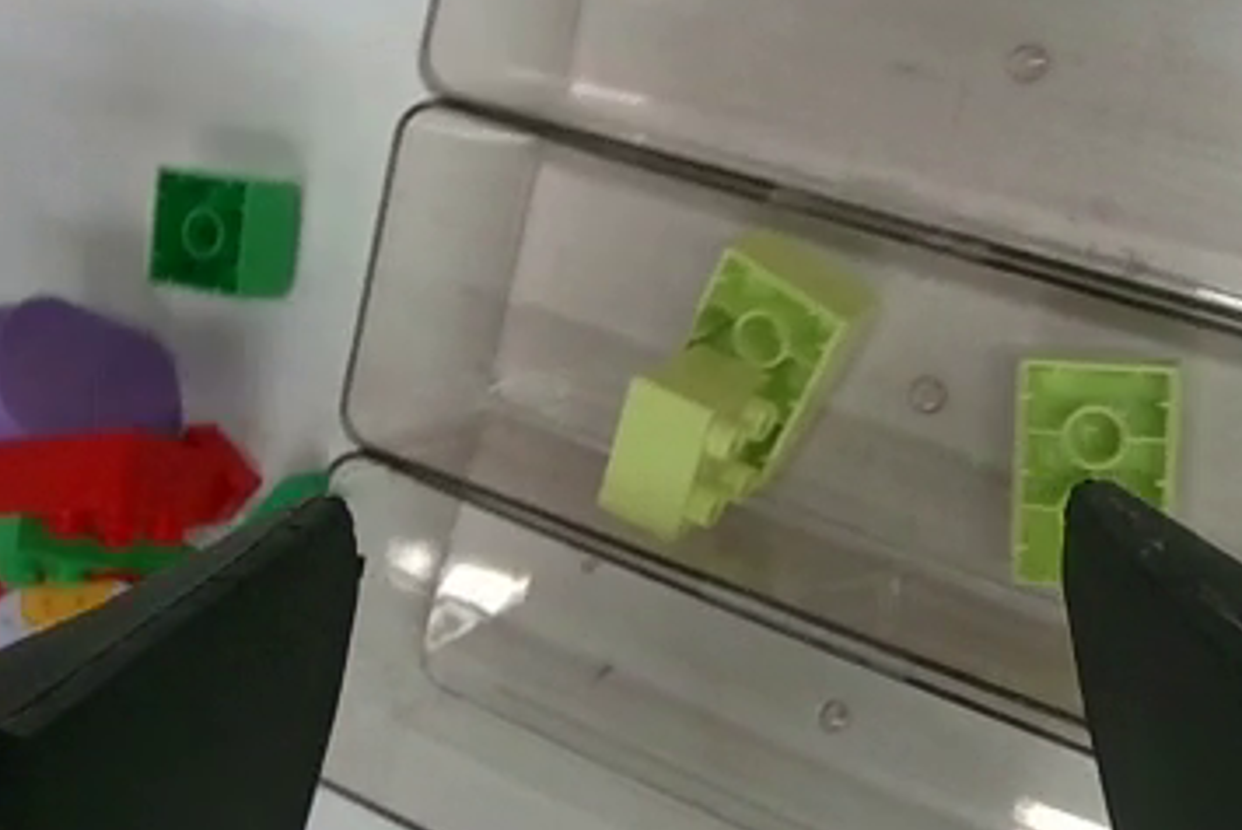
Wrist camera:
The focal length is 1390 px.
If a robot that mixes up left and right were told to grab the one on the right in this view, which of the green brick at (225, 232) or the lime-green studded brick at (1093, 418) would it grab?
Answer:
the green brick
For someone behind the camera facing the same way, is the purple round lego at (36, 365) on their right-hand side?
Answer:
no
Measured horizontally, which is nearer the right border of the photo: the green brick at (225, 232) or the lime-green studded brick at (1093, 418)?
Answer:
the lime-green studded brick
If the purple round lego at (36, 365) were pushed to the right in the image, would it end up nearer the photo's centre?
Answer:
yes
